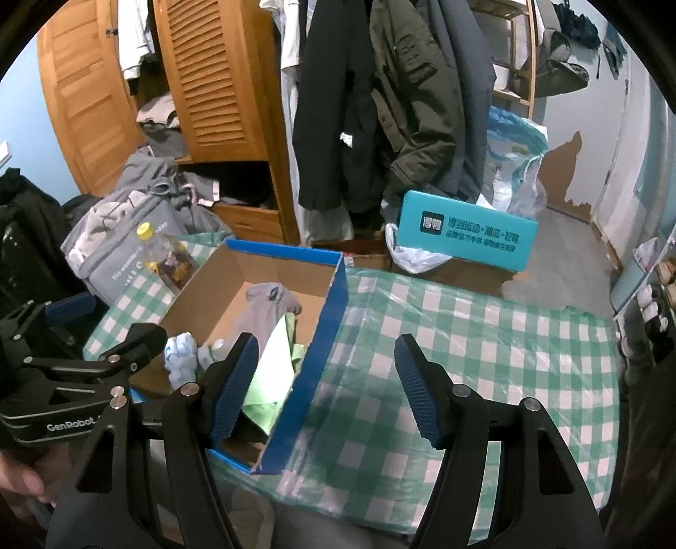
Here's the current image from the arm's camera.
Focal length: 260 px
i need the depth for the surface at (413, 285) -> about 0.451m
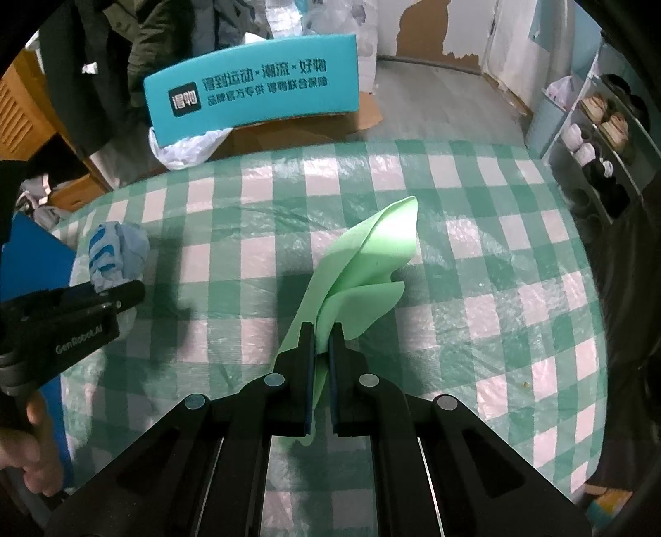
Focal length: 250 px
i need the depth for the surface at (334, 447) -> about 0.150m
